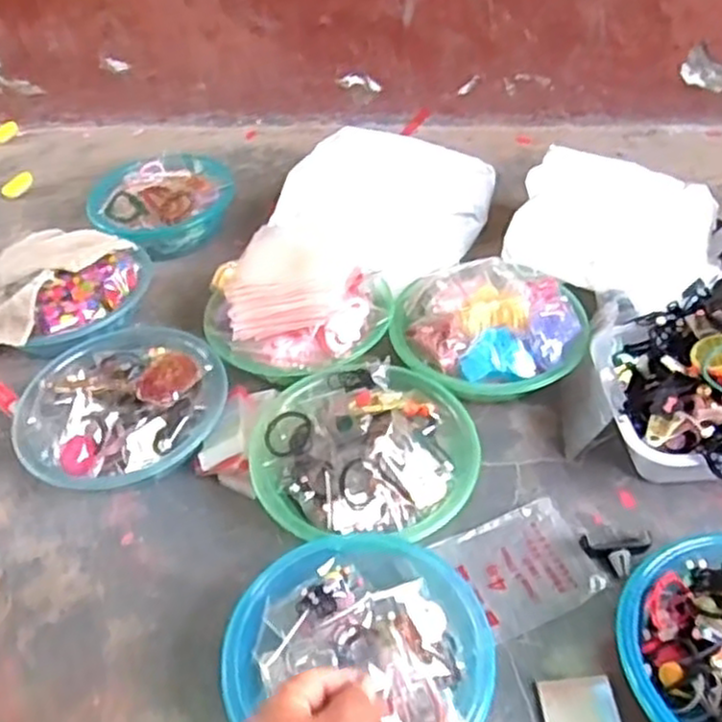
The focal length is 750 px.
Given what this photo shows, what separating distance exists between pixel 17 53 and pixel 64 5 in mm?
150

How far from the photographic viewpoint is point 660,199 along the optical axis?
1082mm

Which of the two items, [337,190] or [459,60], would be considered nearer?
[337,190]

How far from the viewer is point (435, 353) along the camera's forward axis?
879 mm

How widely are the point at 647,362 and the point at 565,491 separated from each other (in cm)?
17.6

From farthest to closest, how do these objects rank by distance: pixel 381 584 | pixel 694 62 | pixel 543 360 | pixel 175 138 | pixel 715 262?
pixel 175 138 → pixel 694 62 → pixel 715 262 → pixel 543 360 → pixel 381 584

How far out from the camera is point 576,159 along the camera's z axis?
3.591 feet

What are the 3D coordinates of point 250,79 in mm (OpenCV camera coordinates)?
(-216, -548, 1452)

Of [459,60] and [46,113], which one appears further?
[46,113]

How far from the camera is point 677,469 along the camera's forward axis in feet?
2.52

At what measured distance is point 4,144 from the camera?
1.52 metres

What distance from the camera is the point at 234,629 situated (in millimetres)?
652

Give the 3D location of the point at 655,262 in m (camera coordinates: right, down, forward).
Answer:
(0.412, -0.138, 1.046)

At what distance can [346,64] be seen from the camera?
4.604 feet

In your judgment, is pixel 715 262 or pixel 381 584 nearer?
pixel 381 584

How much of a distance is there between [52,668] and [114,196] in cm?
71.7

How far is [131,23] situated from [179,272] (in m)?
0.57

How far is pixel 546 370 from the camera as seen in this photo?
0.86 metres

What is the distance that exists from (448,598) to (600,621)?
6.22 inches

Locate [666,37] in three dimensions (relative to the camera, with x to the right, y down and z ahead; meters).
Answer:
(0.546, -0.577, 1.334)

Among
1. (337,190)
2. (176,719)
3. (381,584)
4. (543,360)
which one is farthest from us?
(337,190)

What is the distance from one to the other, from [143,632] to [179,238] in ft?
2.07

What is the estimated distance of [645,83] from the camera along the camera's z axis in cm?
139.0
